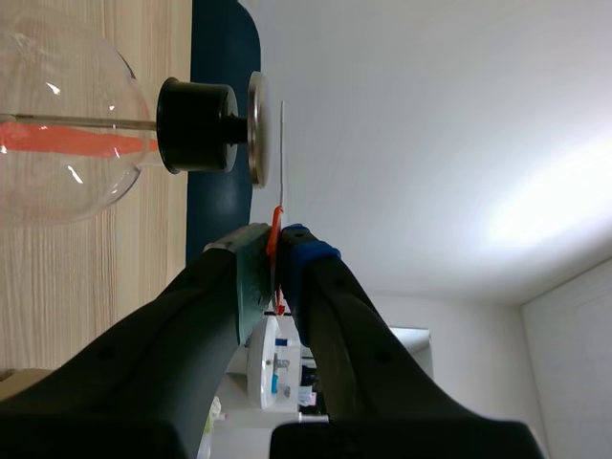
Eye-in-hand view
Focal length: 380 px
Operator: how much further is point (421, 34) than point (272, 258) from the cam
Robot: 810 millimeters
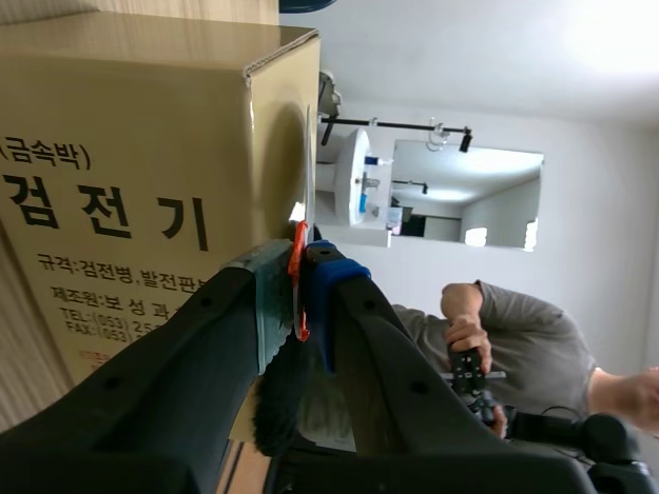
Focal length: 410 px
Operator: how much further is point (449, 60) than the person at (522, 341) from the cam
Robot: 855 millimeters
